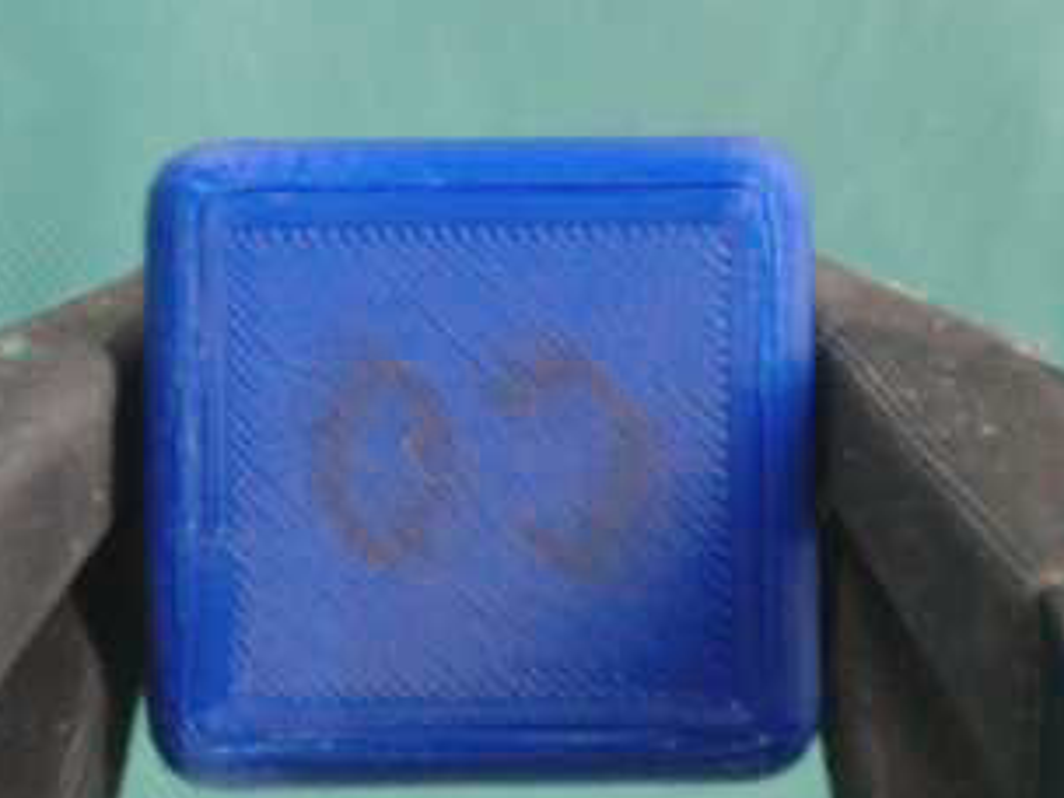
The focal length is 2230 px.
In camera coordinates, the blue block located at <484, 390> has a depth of 13 centimeters.
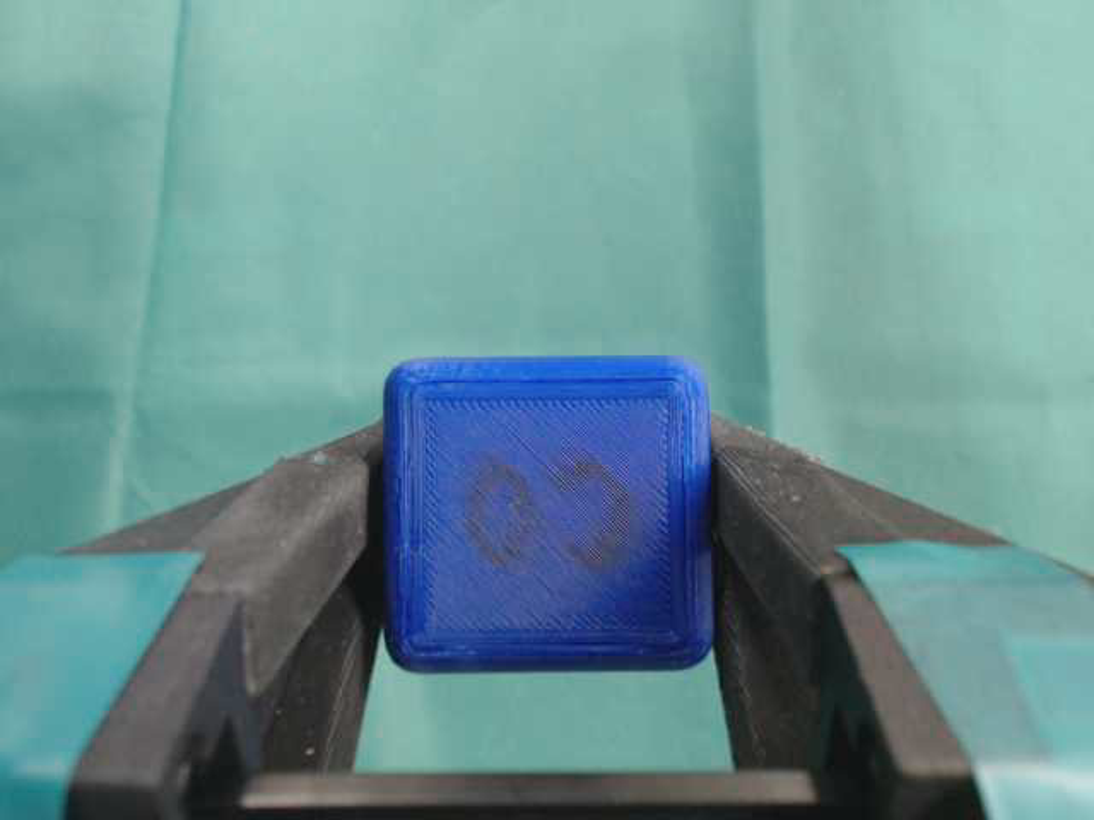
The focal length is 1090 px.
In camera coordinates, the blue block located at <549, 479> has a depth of 14 centimeters.
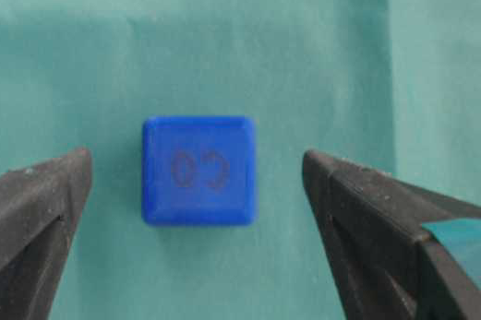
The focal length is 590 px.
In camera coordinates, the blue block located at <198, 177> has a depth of 22 centimeters.
